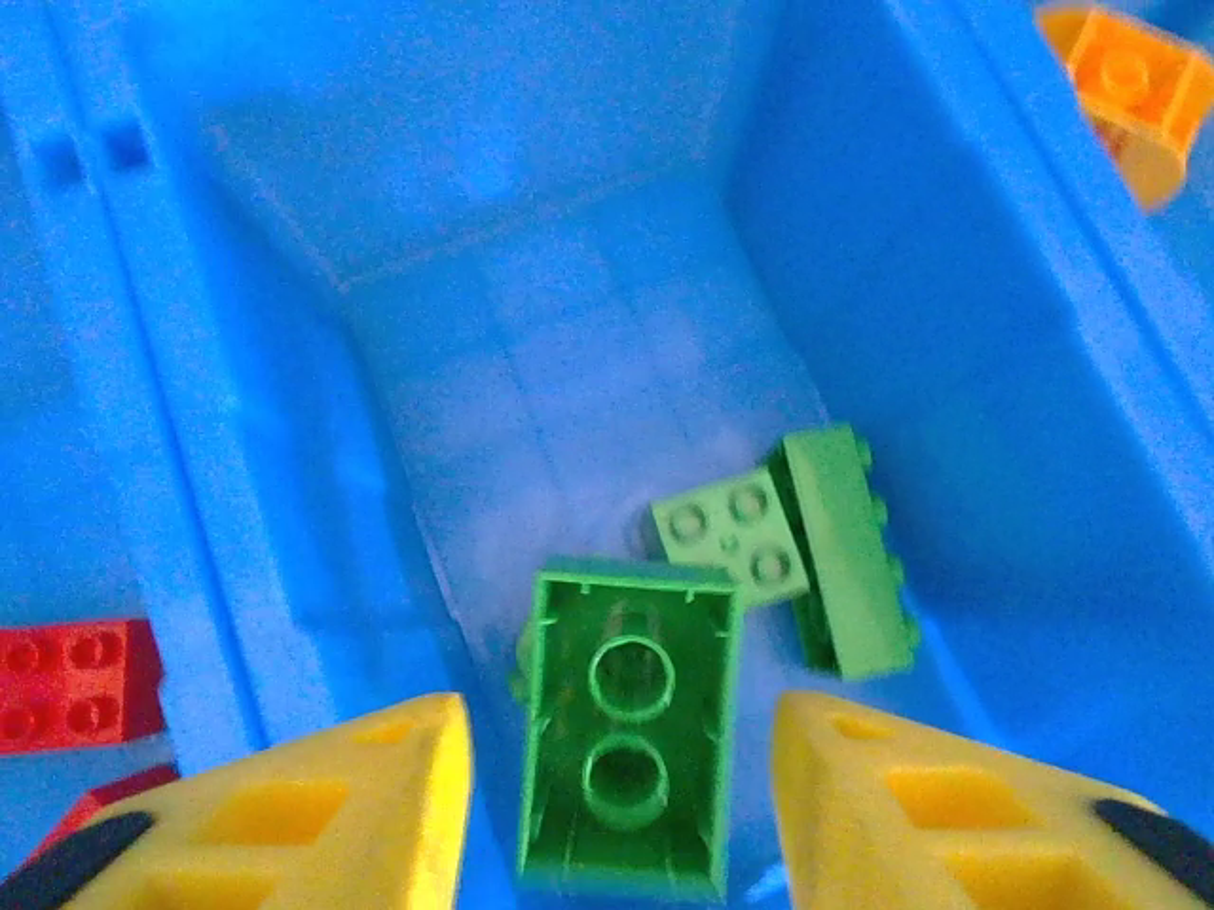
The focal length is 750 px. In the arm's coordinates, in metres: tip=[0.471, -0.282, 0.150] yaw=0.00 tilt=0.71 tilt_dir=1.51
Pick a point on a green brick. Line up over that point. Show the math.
Green brick: at (731, 526)
Where the gripper would land: (600, 686)
Gap right in the picture ≈ 0.032 m
Gap up in the picture ≈ 0.039 m
Picture right, in the arm's axes = (cos(yaw), sin(yaw)) = (cos(0.00), sin(0.00)) = (1.000, 0.000)
Picture up, in the arm's axes = (-sin(yaw), cos(yaw)) = (0.000, 1.000)
Move = gap right × picture right + gap up × picture up = 0.032 × (1.000, 0.000) + 0.039 × (0.000, 1.000) = (0.032, 0.039) m
New position = tip + move = (0.471, -0.282) + (0.032, 0.039) = (0.503, -0.243) m
Length of the move = √(0.032² + 0.039²) = 0.050 m
Already lined up (within 0.02 m)? 0.050 ≥ 0.02, so no
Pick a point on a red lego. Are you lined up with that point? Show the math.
Red lego: at (78, 681)
Where the gripper would land: (600, 686)
Gap right in the picture ≈ -0.135 m
Gap up in the picture ≈ 0.003 m
Picture right, in the arm's axes = (cos(yaw), sin(yaw)) = (cos(0.00), sin(0.00)) = (1.000, 0.000)
Picture up, in the arm's axes = (-sin(yaw), cos(yaw)) = (0.000, 1.000)
Move = gap right × picture right + gap up × picture up = -0.135 × (1.000, 0.000) + 0.003 × (0.000, 1.000) = (-0.135, 0.003) m
New position = tip + move = (0.471, -0.282) + (-0.135, 0.003) = (0.336, -0.279) m
Length of the move = √((-0.135)² + 0.003²) = 0.135 m
Lined up (within 0.02 m)? 0.135 ≥ 0.02, so no
